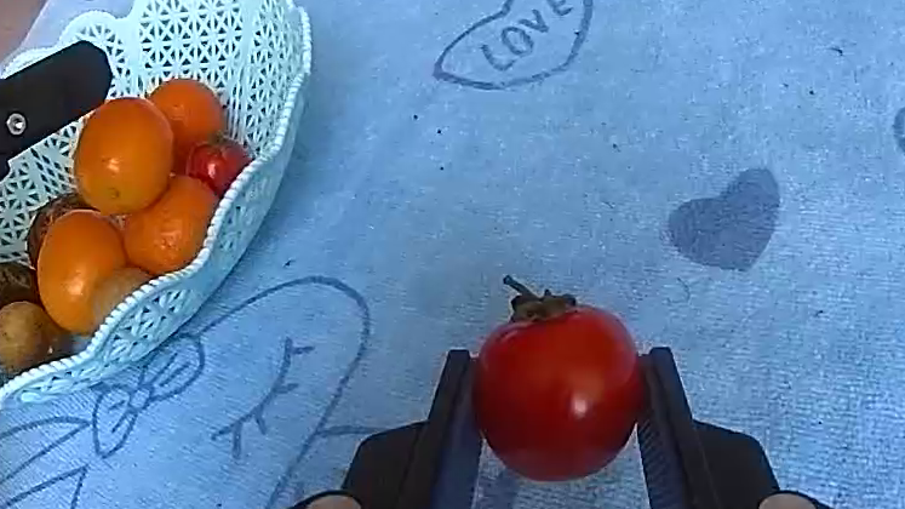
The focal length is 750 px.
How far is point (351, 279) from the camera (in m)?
0.23
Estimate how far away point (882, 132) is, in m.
0.22
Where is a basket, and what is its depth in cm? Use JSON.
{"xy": [251, 62], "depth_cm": 29.1}
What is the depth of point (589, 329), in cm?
11.2
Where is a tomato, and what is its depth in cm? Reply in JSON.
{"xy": [560, 406], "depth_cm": 10.6}
